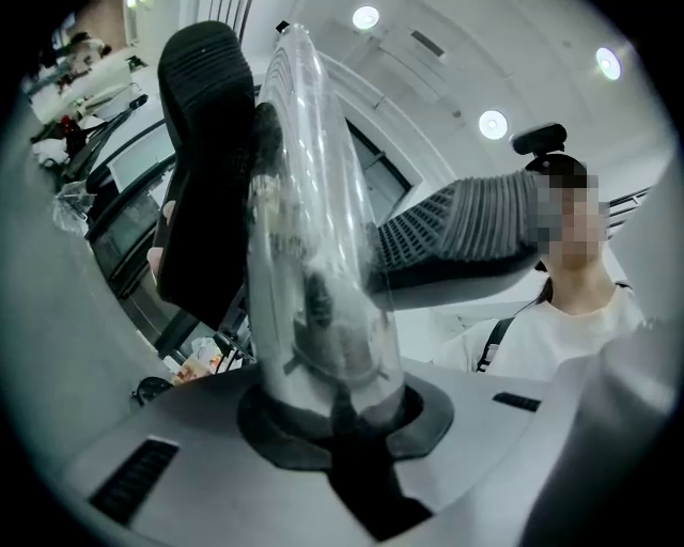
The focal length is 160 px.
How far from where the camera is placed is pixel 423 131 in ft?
7.765

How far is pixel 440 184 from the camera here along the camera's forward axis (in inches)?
111.72

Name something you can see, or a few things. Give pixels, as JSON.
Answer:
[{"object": "clear plastic tube", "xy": [311, 278]}]

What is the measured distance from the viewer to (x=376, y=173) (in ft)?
9.363

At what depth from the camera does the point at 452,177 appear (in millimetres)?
2613

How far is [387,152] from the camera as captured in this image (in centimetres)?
284.5

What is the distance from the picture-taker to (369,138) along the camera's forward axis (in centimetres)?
281.7

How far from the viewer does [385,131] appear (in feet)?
8.778
